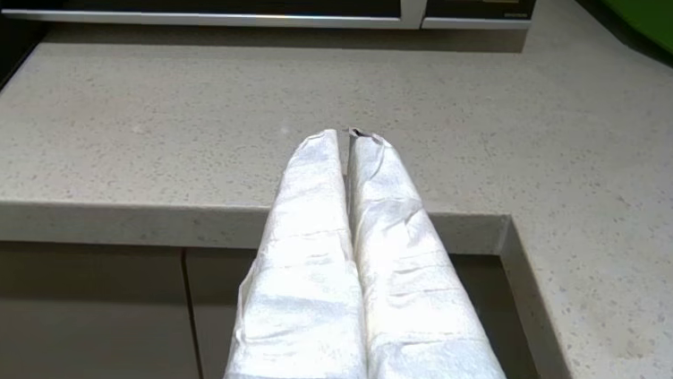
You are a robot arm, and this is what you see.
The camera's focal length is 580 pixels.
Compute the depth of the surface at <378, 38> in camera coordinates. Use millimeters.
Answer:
558 millimeters
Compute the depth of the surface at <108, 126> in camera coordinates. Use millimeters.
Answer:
437 millimeters
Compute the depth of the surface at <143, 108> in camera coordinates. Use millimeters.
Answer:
458 millimeters
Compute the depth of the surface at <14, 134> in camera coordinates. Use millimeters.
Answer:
430 millimeters
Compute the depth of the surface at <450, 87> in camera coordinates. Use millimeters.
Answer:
493 millimeters
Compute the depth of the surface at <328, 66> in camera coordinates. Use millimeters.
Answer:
514 millimeters
